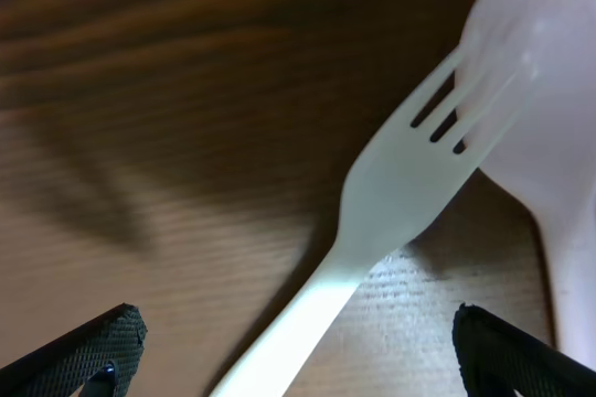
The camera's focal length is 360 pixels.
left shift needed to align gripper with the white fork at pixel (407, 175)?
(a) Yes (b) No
(b) No
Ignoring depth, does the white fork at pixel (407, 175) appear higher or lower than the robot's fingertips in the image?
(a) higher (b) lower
(a) higher
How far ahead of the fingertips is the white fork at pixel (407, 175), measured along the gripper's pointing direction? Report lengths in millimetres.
19 millimetres.
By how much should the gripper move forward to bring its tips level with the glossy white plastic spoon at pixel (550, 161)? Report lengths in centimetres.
1.6 centimetres.
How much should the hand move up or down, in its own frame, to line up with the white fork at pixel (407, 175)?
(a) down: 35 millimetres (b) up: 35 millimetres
(b) up: 35 millimetres
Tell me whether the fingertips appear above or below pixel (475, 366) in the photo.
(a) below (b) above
(b) above
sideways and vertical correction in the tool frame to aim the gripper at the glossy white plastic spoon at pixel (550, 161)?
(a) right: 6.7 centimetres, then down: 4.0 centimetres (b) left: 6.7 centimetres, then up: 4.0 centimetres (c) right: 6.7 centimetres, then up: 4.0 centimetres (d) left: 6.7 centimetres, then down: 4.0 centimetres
(c) right: 6.7 centimetres, then up: 4.0 centimetres
